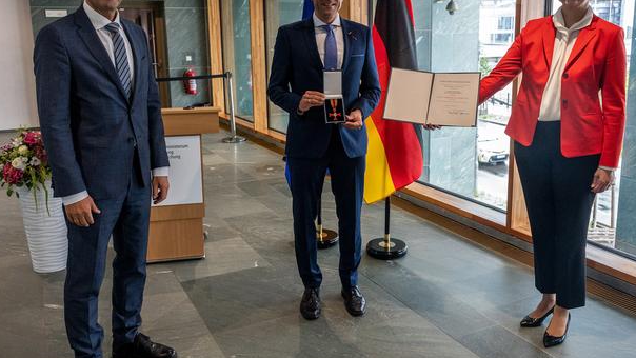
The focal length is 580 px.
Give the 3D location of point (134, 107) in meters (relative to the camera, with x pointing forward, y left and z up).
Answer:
(2.18, 0.69, 0.27)

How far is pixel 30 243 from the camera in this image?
12.1 feet

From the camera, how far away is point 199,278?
3.54 metres

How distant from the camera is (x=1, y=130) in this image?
936cm

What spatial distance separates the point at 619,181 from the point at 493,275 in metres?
0.99

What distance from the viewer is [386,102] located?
2993mm

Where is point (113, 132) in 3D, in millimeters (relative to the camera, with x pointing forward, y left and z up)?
(2112, 745, 171)

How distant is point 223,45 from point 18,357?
26.7 ft

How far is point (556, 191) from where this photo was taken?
8.40ft

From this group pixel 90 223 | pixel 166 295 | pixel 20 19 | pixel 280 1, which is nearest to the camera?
pixel 90 223

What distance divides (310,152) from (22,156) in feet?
6.16

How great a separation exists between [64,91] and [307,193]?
1.22 m

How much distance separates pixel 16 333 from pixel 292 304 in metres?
1.38

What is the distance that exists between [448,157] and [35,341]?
3.78 meters

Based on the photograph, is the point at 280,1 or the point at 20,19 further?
the point at 20,19

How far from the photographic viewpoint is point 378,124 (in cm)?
361

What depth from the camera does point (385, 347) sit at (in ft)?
8.79

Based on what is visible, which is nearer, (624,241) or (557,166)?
(557,166)

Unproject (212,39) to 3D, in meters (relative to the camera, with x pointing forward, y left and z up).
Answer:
(10.31, 1.89, 2.49)

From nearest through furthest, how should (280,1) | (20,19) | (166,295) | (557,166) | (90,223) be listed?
(90,223) → (557,166) → (166,295) → (280,1) → (20,19)

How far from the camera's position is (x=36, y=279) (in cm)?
360

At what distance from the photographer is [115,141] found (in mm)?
2124
